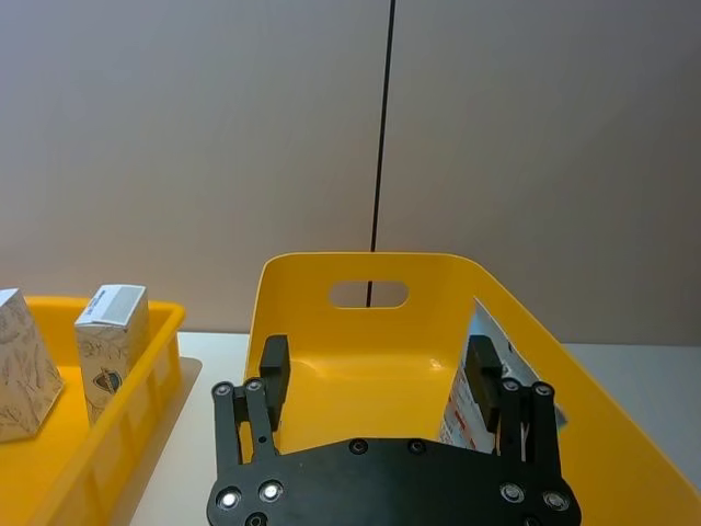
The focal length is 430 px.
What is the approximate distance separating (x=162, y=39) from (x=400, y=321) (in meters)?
0.34

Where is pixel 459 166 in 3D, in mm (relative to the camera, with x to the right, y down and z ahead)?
(104, -94, 418)

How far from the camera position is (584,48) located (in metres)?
0.38

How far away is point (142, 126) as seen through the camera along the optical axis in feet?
1.29

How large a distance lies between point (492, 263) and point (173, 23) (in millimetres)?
378

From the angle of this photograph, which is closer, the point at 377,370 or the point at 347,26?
the point at 347,26

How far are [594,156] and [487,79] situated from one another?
5.20 inches

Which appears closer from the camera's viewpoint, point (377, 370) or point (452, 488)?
point (452, 488)

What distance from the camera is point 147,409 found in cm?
32.8

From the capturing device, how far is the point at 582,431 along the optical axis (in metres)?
0.26

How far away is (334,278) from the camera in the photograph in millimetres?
420

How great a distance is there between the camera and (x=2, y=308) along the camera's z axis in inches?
12.23

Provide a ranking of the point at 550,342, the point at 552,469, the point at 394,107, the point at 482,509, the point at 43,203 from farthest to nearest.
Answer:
the point at 43,203 → the point at 394,107 → the point at 550,342 → the point at 552,469 → the point at 482,509

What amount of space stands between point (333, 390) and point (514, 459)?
0.975 feet

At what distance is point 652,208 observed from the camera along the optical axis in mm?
438

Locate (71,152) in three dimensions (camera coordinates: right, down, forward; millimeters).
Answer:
(-265, -104, 402)

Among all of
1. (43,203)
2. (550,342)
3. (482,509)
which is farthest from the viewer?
(43,203)

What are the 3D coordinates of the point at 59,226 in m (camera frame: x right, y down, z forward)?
(-0.296, -0.037, 0.432)

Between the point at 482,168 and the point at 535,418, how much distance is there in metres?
0.32

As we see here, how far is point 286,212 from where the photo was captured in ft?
1.42

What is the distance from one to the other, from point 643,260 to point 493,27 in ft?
0.96

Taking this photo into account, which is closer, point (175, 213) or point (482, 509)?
point (482, 509)

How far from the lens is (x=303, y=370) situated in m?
0.43
